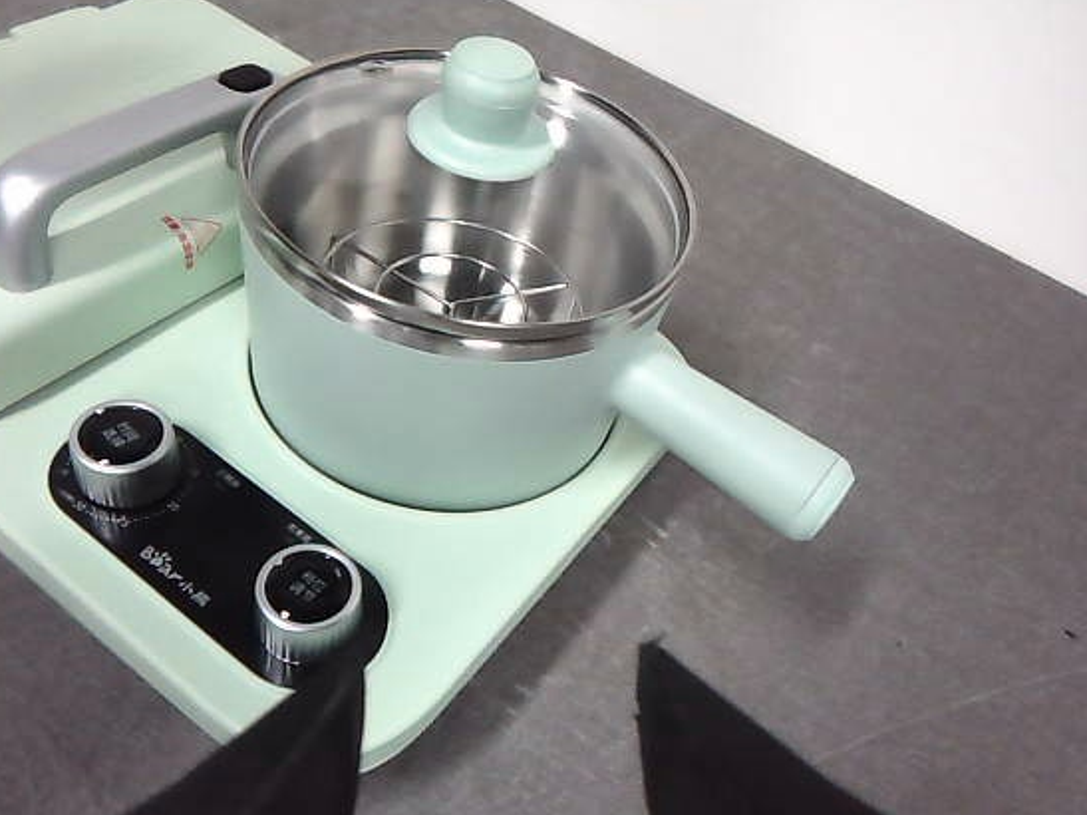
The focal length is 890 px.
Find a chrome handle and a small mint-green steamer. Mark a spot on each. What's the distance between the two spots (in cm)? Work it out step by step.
Chrome handle: at (56, 167), depth ≈ 30.5 cm
Small mint-green steamer: at (467, 231), depth ≈ 36.6 cm
Difference across the image ≈ 13.7 cm
Depth difference = 36.6 − 30.5 = 6.1 cm
Distance = √(difference across the image² + depth difference²) = √(13.7² + 6.1²) = 15.0 cm
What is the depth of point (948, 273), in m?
0.59
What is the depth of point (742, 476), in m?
0.29
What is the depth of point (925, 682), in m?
0.39
